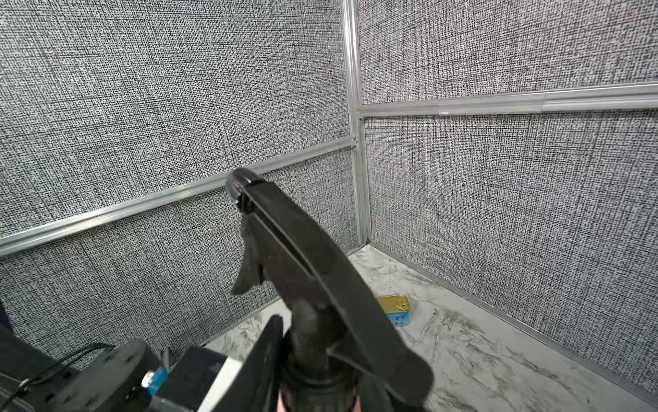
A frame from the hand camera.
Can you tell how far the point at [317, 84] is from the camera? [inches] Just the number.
28.0
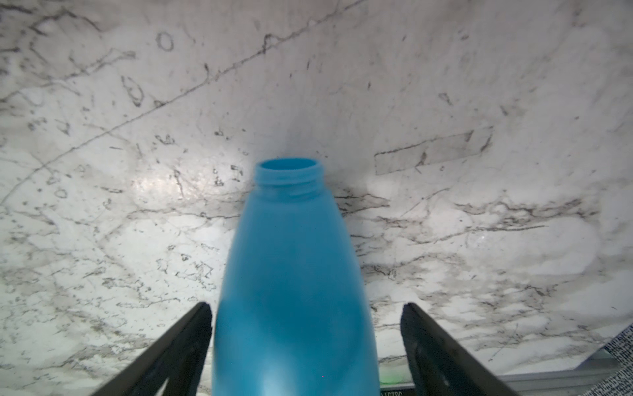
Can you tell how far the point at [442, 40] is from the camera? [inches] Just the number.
3.4
